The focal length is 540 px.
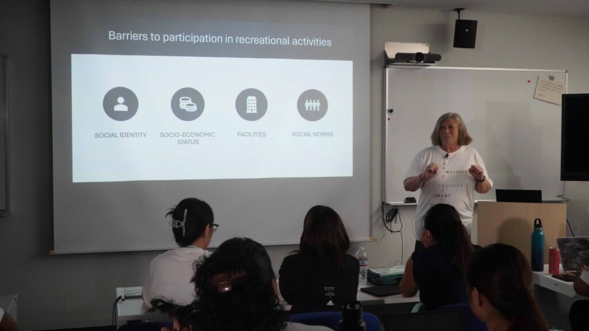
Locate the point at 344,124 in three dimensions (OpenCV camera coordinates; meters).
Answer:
(0.43, -0.36, 4.63)

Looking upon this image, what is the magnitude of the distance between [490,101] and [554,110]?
2.29 feet

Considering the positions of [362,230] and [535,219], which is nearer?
[535,219]

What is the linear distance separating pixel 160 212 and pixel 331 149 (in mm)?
1518

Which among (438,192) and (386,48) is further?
(386,48)

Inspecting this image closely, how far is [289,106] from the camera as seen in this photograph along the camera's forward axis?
4523mm

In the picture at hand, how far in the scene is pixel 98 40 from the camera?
13.7ft

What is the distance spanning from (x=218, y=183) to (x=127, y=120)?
88cm

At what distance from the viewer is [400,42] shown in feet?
15.9

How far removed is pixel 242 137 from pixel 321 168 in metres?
0.73

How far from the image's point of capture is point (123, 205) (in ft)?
14.0

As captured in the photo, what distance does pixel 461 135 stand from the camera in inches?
158

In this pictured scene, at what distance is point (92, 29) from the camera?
4.16 meters

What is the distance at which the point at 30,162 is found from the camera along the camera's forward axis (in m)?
4.21

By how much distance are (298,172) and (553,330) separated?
108 inches

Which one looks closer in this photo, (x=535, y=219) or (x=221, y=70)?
(x=535, y=219)

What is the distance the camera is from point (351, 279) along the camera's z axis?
255 cm

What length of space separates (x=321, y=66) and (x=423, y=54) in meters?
0.90

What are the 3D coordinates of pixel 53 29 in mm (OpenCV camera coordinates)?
(-1849, -1042, 4102)

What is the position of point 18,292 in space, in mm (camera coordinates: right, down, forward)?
(-2186, 1010, 4242)

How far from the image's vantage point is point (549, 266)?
11.3 ft
